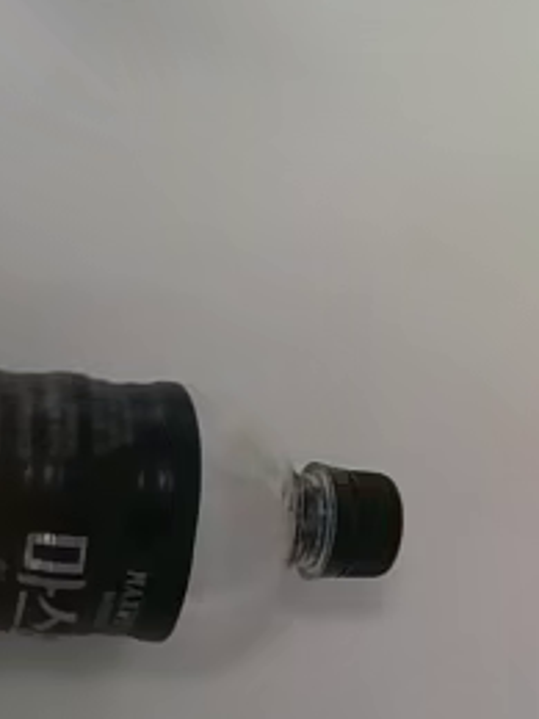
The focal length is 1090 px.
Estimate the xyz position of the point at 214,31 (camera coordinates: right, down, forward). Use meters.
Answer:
(-0.021, -0.121, 0.416)

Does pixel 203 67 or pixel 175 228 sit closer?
pixel 175 228

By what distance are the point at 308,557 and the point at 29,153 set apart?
170 millimetres

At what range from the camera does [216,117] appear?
1.307 ft

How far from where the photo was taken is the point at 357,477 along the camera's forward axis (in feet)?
0.976

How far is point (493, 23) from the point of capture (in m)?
0.468

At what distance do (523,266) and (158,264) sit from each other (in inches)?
5.53

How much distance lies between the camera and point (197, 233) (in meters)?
0.373

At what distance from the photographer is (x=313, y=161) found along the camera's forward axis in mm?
404

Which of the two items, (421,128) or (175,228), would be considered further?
(421,128)

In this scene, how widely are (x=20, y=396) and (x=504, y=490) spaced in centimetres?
17.9

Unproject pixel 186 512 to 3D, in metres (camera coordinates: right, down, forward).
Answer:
(-0.020, 0.037, 0.256)

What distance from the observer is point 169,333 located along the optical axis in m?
0.353

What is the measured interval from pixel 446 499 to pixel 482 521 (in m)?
0.014

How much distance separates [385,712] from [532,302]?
0.544 ft

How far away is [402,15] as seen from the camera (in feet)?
1.486

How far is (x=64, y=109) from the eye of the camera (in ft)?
1.244

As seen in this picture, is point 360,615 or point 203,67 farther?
point 203,67

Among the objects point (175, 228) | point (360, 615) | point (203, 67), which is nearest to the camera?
point (360, 615)

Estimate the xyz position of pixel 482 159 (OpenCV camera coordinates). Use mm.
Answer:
(82, -77, 431)

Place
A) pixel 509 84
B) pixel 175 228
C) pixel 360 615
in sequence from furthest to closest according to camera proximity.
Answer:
pixel 509 84, pixel 175 228, pixel 360 615

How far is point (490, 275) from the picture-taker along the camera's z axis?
0.406m

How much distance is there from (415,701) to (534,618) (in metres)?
0.052
